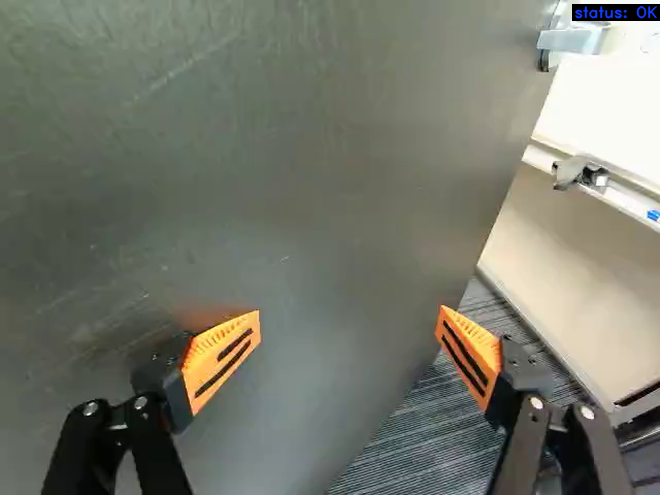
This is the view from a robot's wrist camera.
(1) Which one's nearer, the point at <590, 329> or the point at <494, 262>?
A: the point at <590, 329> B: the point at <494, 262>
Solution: A: the point at <590, 329>
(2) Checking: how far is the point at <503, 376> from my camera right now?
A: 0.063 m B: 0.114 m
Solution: B: 0.114 m
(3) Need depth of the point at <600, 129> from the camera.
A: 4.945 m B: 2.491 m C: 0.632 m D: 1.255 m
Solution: C: 0.632 m
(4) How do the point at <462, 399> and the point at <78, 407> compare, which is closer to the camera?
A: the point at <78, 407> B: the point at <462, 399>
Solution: A: the point at <78, 407>
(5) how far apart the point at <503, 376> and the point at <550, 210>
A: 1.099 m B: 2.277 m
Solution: A: 1.099 m
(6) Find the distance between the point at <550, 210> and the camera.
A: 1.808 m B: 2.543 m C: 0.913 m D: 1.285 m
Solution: C: 0.913 m
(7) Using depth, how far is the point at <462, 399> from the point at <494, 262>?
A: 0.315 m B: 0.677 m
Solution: B: 0.677 m
